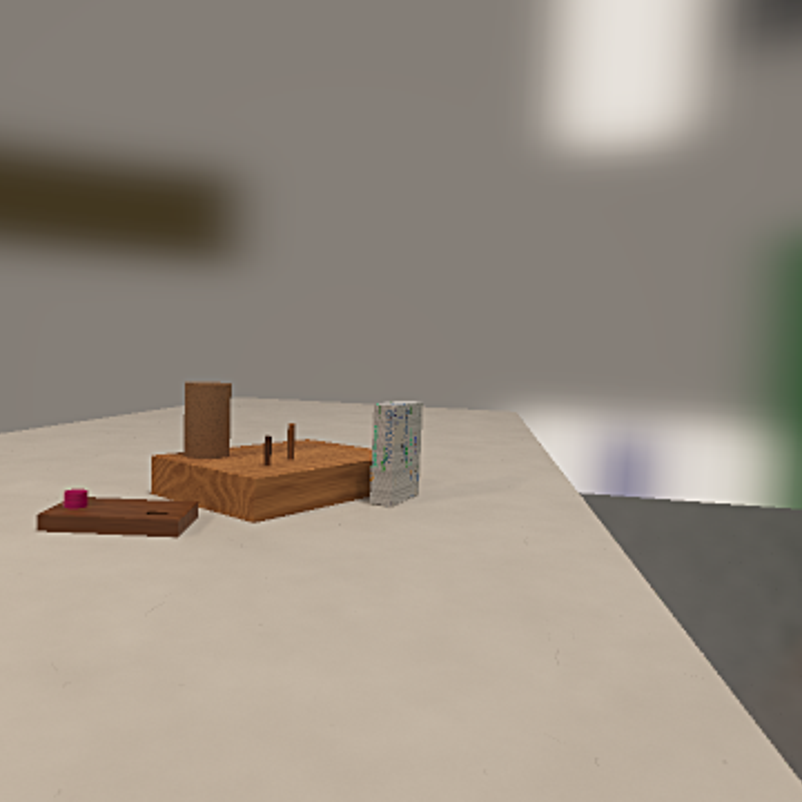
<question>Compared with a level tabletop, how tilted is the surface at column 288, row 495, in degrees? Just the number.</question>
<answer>90</answer>
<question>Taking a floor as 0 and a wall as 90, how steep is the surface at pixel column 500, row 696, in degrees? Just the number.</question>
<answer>0</answer>
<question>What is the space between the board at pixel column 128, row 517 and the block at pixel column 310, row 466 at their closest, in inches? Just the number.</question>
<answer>0.6</answer>
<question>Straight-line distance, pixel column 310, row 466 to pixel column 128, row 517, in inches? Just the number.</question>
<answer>5.0</answer>
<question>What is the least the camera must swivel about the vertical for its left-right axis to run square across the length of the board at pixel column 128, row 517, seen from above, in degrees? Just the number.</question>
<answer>86</answer>
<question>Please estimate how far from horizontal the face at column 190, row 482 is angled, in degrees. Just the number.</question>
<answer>90</answer>
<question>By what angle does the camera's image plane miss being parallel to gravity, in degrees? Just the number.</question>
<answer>4</answer>
